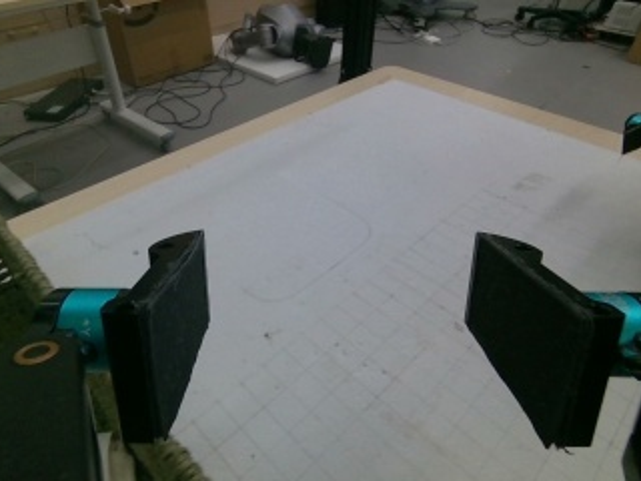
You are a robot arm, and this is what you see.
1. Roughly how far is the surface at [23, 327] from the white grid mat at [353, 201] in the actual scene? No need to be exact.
31 cm
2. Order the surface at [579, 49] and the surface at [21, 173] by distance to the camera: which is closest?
The surface at [21, 173]
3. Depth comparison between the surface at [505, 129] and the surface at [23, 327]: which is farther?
The surface at [505, 129]
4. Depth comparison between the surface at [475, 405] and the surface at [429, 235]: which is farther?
The surface at [429, 235]
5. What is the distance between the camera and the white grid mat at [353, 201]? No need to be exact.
46 cm
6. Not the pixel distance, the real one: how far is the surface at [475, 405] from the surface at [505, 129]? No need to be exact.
43 cm
